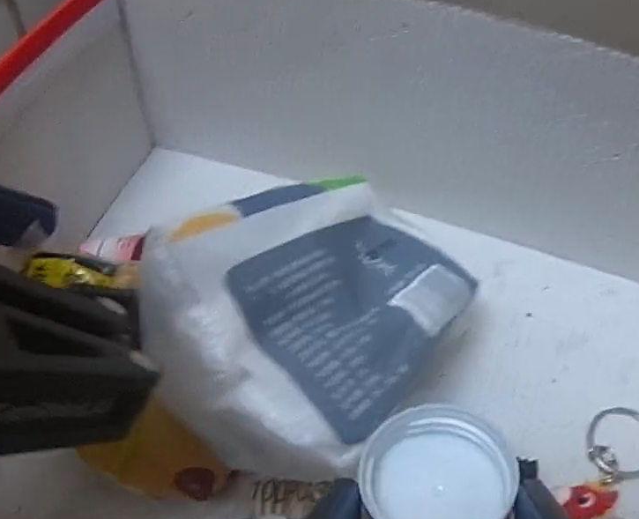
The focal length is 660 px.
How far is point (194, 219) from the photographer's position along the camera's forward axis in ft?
0.615

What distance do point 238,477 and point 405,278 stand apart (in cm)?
9.1

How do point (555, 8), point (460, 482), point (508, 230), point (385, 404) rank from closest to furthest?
point (460, 482) → point (385, 404) → point (508, 230) → point (555, 8)

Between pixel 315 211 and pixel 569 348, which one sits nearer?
pixel 315 211

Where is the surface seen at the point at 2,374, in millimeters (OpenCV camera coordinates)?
(-54, 17, 100)

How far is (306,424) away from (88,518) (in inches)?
4.39

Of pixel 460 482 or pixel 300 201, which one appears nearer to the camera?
pixel 460 482

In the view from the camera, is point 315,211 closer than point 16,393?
No

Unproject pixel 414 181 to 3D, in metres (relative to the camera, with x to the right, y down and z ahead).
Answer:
(0.041, -0.034, 0.283)

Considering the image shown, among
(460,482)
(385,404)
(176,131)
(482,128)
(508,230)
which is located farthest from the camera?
(176,131)

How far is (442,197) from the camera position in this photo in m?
0.284

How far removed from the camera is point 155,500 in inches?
8.85

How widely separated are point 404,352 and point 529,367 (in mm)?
79

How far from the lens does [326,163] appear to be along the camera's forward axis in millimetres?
298

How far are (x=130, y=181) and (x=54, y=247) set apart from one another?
0.197 ft

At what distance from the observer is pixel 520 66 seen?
21.9 centimetres

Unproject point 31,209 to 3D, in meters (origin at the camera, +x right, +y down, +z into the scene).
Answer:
(-0.103, -0.020, 0.218)

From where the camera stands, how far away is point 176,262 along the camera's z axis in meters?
0.177

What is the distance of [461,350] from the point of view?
256mm

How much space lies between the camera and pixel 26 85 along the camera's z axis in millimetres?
236

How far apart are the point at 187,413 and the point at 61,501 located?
3.51 inches

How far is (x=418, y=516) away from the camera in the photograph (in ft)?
0.459

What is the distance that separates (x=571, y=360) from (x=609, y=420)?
0.030 metres
